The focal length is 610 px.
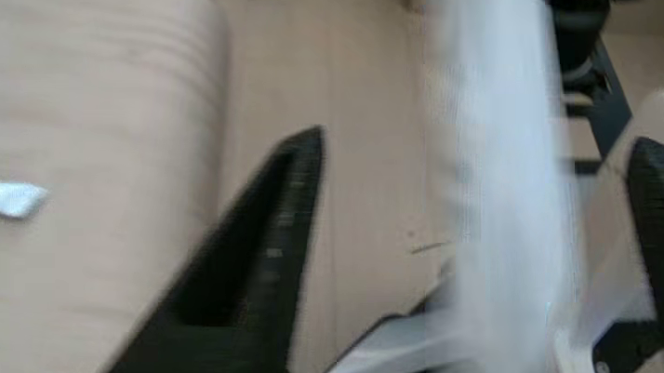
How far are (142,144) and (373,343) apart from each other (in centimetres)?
54.5

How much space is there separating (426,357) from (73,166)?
1.891ft

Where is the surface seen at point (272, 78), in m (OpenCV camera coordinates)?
(-0.126, -0.238, 1.365)

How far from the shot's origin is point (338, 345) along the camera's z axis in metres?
1.02

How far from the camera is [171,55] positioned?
34.3 cm

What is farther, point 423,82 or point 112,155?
point 423,82

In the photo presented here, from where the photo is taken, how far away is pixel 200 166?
0.32 m

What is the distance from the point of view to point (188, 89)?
0.34 metres

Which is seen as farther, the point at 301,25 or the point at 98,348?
the point at 301,25

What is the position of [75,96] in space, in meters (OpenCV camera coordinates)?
(-0.123, -0.045, 0.318)

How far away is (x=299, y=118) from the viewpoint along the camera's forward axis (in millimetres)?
1295

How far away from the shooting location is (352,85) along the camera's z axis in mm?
1372

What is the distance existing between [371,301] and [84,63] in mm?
807

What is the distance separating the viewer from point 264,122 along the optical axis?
1.29 m

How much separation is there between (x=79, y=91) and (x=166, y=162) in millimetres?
60

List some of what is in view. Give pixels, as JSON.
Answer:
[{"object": "blurred bag", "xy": [504, 197]}]

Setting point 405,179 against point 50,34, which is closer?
point 50,34

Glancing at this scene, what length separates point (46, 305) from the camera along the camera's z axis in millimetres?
253
